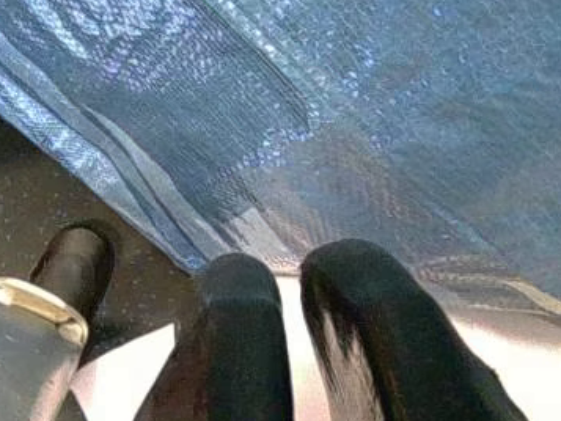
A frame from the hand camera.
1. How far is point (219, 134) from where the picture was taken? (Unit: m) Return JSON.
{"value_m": 0.212}
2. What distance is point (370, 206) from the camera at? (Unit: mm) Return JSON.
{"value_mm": 204}
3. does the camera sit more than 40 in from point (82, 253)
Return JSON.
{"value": false}
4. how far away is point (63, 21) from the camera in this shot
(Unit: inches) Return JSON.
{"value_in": 8.2}
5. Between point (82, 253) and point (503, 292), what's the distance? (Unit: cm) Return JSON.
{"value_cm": 46.0}
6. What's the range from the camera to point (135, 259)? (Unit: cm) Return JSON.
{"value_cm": 63.4}
